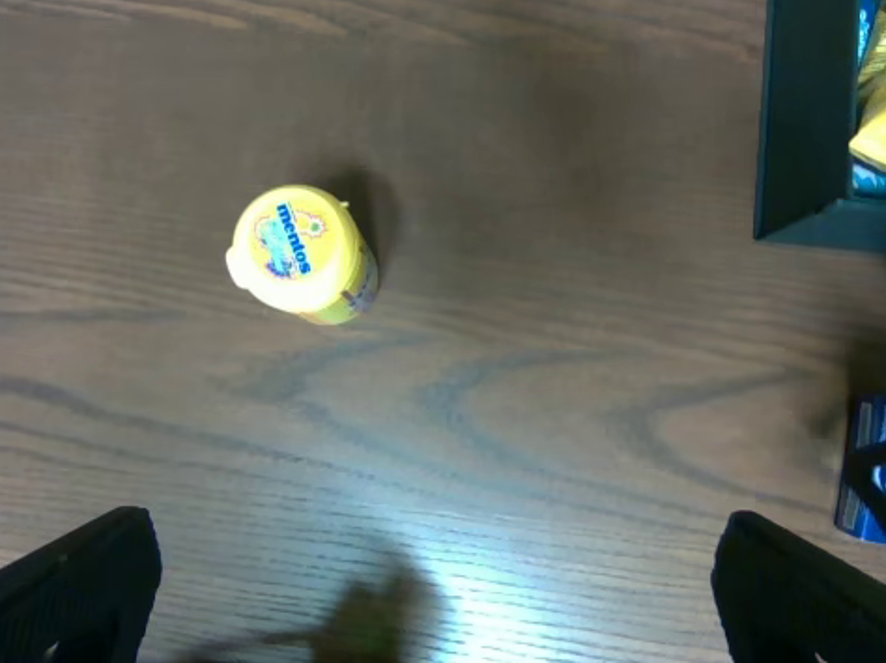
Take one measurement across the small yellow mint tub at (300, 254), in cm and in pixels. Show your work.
Physical size ~ 5.3 cm
Opposite edges: (281, 309), (336, 200)
Size in pixels = sqrt((336 - 281)**2 + (309 - 200)**2) = 122 px
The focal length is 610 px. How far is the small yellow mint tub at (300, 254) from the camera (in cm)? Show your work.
Distance = focal length * physical size / size in pixels = 610 * 5.3 / 122 = 26.5 cm
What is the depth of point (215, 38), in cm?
37.2
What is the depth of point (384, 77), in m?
0.37
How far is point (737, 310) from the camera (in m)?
0.34
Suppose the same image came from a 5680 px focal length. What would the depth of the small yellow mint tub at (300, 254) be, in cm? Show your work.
Distance = focal length * physical size / size in pixels = 5680 * 5.3 / 122 = 246.8 cm
